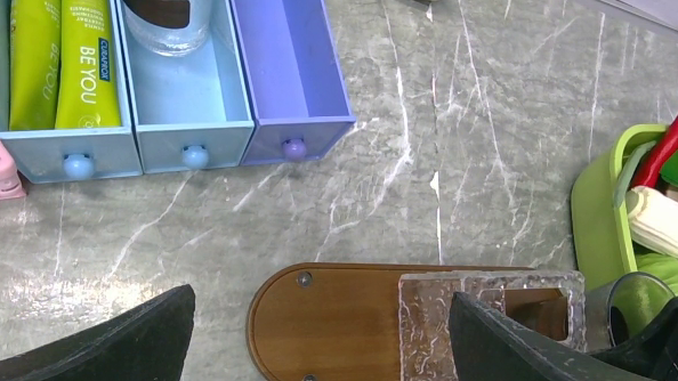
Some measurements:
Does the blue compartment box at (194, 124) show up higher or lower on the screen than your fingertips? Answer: higher
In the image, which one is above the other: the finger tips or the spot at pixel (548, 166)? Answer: the spot at pixel (548, 166)
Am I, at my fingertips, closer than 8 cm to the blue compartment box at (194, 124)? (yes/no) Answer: no
